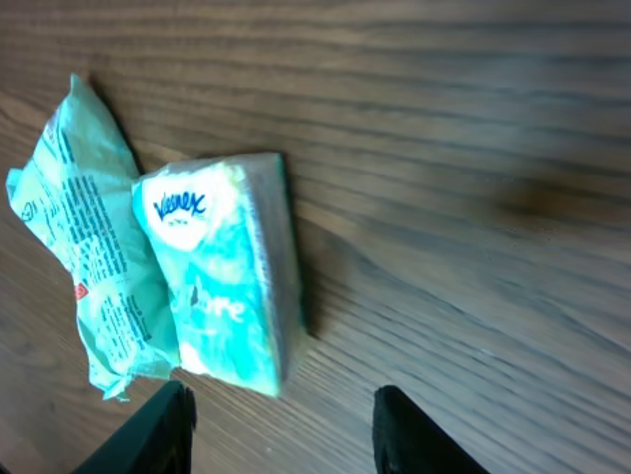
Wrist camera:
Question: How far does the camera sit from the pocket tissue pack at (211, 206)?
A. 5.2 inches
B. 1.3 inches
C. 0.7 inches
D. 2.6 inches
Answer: A.

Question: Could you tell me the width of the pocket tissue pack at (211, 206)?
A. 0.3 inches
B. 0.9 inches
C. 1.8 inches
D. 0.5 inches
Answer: C.

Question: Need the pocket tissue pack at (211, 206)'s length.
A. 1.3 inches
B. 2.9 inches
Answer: B.

